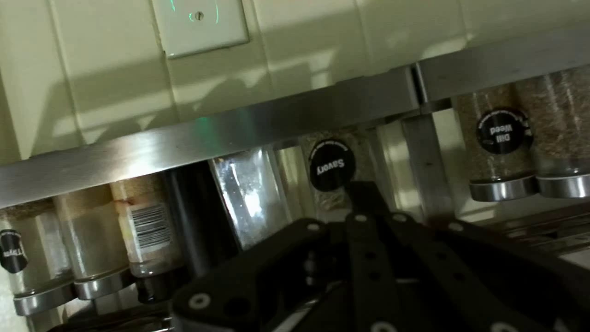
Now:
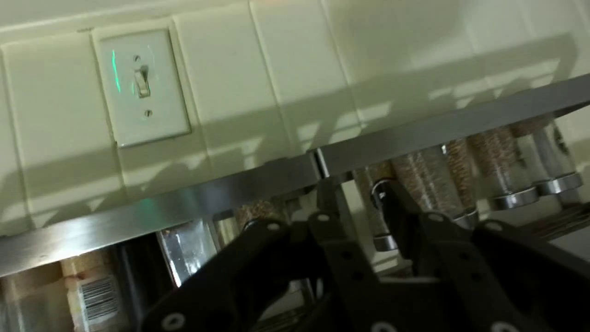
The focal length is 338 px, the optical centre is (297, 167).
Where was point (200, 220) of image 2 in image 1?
[258, 149]
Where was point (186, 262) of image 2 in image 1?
[243, 195]
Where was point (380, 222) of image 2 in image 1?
[486, 165]
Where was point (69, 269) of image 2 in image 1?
[118, 193]
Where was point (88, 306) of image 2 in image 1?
[140, 234]
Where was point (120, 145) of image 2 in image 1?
[168, 55]
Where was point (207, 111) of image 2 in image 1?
[268, 14]
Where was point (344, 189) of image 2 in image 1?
[436, 120]
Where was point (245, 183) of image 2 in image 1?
[317, 105]
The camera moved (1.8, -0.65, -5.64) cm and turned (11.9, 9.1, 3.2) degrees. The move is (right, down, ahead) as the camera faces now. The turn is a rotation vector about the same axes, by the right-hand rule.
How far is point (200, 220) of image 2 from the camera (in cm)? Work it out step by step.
Same point in image 1: (258, 149)
Lens distortion: small
Corrected for the turn = (258, 149) rotated by (-11.9, -9.1, -3.2) degrees = (202, 224)
Parallax in y = 224 - 220 = 4 px, too small to triangulate
Estimated depth ≈ 26.6 cm
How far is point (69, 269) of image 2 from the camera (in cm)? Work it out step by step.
Same point in image 1: (118, 193)
Lens distortion: small
Corrected for the turn = (118, 193) rotated by (-11.9, -9.1, -3.2) degrees = (36, 286)
Parallax in x = 36 - 69 = -33 px
Pixels from centre = 36 - 297 = -261 px
Depth = (focal length × move right - pixels from centre × move ahead) / parallax = (338 × 1.8 - (-261) × (-5.64)) / (-33) = (608.4 - 1472.04) / (-33) = -863.64 / (-33) = 26.2 cm
